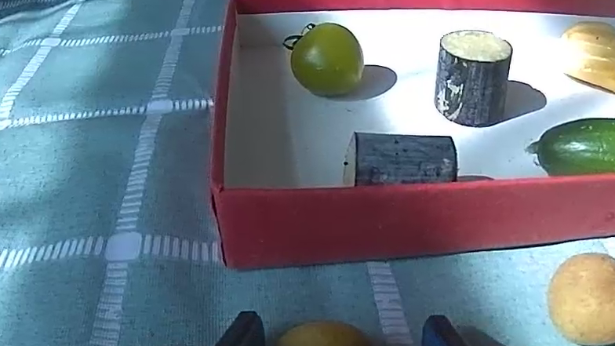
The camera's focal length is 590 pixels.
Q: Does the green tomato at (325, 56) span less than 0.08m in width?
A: Yes.
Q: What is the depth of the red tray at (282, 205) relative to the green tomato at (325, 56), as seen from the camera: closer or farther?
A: closer
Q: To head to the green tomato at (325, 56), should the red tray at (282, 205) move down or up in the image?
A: up
